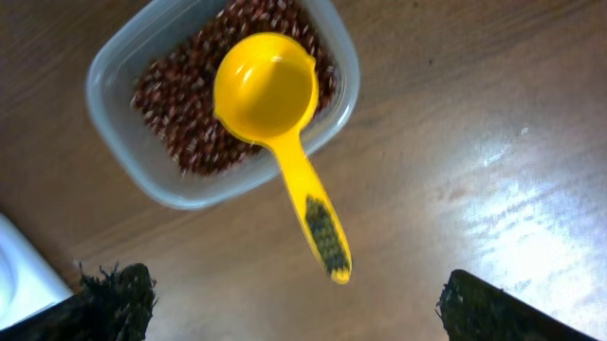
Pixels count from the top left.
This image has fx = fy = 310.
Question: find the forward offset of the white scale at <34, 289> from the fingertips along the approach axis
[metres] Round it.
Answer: 0.15

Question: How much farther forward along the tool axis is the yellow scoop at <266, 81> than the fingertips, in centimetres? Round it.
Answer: 13

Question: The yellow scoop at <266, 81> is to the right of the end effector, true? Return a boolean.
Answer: false

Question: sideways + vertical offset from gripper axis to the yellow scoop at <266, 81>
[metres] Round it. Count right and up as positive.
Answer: (-0.02, 0.04)

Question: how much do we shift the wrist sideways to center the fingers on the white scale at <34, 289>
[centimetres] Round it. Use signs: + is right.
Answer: -27

